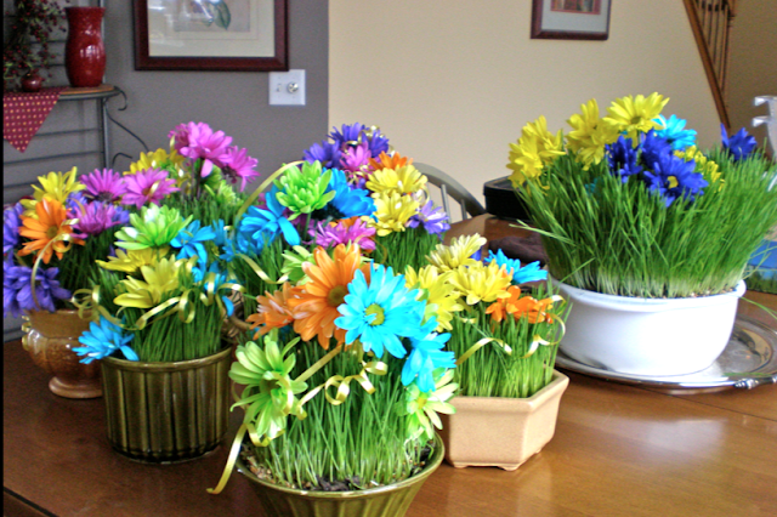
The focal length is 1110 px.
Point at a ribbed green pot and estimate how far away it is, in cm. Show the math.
Position in the image: (166, 407)
Edge pixels: (106, 414), (228, 398)
Size in pixels = √((228 − 106)² + (414 − 398)²) = 123 px
Actual size ≈ 12.4 cm
Distance from the camera = focal length × actual size ÷ size in pixels = 1110 × 12.4 ÷ 123 = 111.9 cm
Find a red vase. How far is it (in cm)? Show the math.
Position in the image: (84, 46)
Edge pixels: (84, 7), (85, 86)
Size in pixels = √((85 − 84)² + (86 − 7)²) = 79 px
Actual size ≈ 23.0 cm
Distance from the camera = focal length × actual size ÷ size in pixels = 1110 × 23.0 ÷ 79 = 323.2 cm
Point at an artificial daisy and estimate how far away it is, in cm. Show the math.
Position in the image: (267, 385)
Edge pixels: (259, 340), (274, 437)
Size in pixels = √((274 − 259)² + (437 − 340)²) = 98 px
Actual size ≈ 8.4 cm
Distance from the camera = focal length × actual size ÷ size in pixels = 1110 × 8.4 ÷ 98 = 95.1 cm
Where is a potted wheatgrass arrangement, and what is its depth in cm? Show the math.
Position in the image: (500, 356)
Edge pixels: (481, 237), (508, 467)
Size in pixels = √((508 − 481)² + (467 − 237)²) = 232 px
Actual size ≈ 24.0 cm
Distance from the camera = focal length × actual size ÷ size in pixels = 1110 × 24.0 ÷ 232 = 114.8 cm
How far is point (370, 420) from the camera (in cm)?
95.9
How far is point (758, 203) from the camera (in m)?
1.330
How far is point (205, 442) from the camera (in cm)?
113.5
